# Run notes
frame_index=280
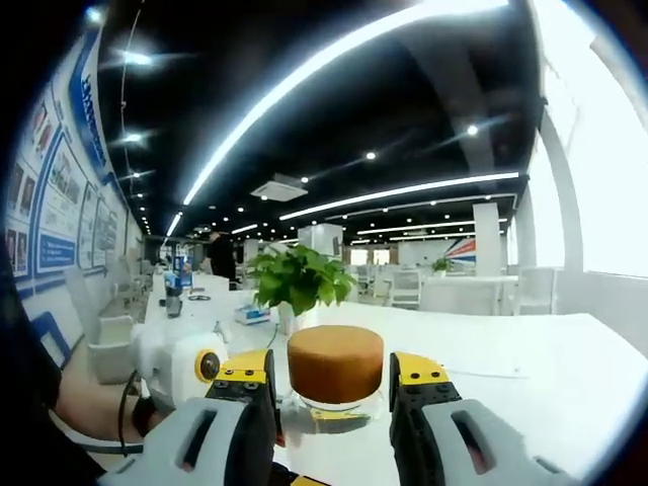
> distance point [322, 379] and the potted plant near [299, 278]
57 centimetres
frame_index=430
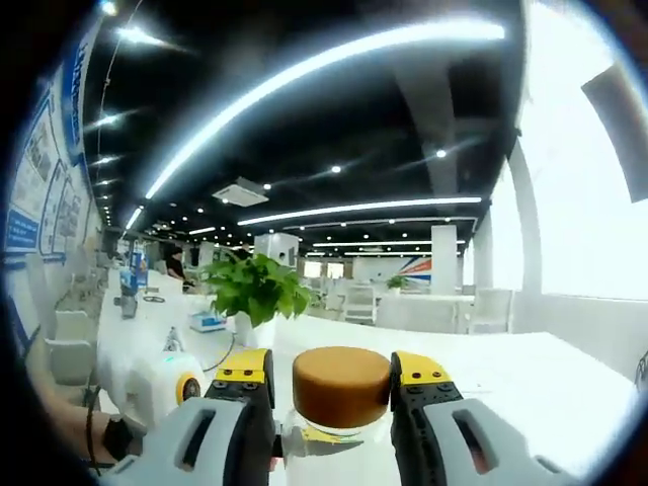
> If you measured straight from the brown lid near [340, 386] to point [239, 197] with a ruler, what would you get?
445 centimetres
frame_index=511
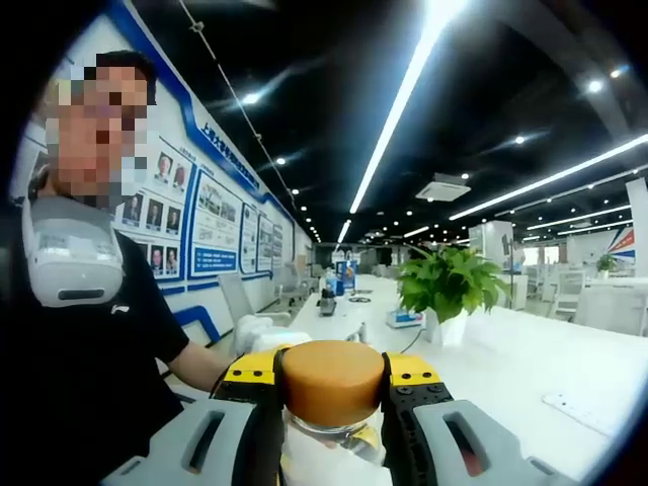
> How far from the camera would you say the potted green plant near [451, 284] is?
53 centimetres
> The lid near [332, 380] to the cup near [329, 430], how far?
3 centimetres
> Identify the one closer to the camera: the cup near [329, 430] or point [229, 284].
the cup near [329, 430]
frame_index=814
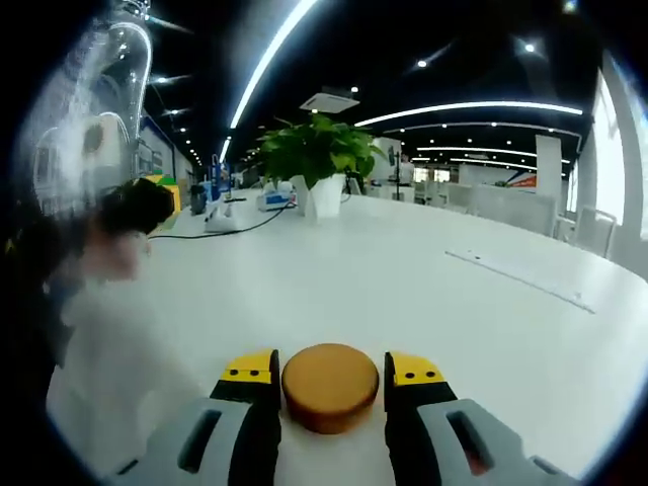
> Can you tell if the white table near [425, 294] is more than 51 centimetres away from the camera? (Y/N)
N
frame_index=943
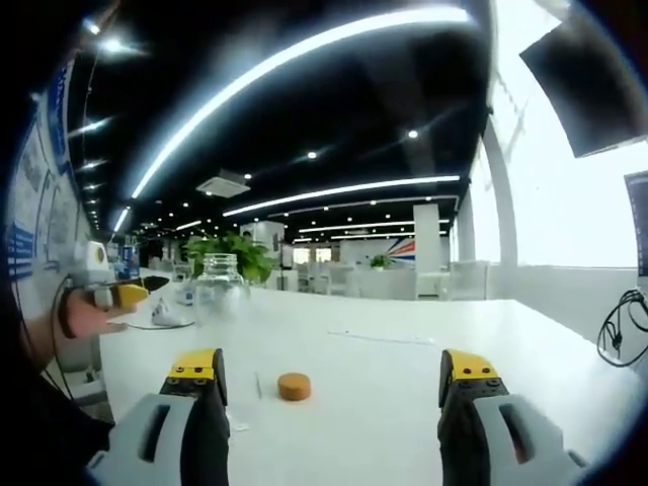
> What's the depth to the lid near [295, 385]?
26 centimetres
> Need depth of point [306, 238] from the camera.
518 centimetres
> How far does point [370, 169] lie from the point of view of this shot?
373 centimetres
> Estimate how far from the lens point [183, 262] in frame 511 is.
158 centimetres
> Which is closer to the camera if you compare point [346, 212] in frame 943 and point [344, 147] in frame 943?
point [344, 147] in frame 943
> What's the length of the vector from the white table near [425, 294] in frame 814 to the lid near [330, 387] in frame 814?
16 centimetres
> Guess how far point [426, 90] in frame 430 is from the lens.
162 centimetres
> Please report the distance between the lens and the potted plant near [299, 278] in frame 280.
64 centimetres
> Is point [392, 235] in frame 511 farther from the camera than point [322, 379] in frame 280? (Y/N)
Y
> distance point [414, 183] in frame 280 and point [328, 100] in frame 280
250 centimetres
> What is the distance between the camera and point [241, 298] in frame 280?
140 centimetres
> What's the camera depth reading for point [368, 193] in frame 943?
479 centimetres
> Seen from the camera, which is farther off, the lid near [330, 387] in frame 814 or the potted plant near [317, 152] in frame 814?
the potted plant
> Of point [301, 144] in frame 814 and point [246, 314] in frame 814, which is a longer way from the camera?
point [301, 144] in frame 814
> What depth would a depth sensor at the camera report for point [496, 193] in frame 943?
206 centimetres
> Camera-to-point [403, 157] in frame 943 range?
329 centimetres
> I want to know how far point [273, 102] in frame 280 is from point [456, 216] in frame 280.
474 centimetres
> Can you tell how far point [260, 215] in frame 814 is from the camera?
70 centimetres
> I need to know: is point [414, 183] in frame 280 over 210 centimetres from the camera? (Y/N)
Y
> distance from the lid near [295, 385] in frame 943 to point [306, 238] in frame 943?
498 centimetres
